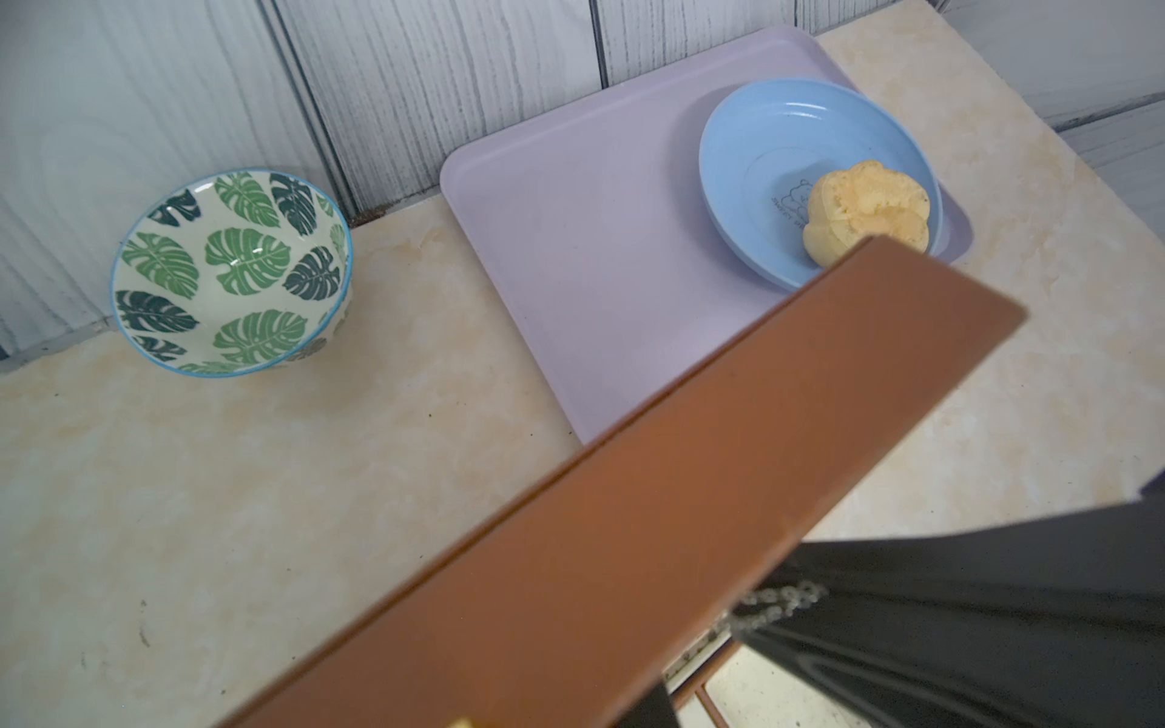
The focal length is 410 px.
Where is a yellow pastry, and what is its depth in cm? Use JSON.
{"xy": [867, 201], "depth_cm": 30.1}
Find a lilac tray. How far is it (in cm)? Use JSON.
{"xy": [576, 201], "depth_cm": 32.3}
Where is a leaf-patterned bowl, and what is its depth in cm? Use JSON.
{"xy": [232, 266], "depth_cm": 26.1}
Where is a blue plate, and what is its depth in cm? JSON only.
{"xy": [790, 130], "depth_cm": 35.9}
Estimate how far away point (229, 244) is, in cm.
25.7
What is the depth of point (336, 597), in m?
0.23
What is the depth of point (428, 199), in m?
0.31
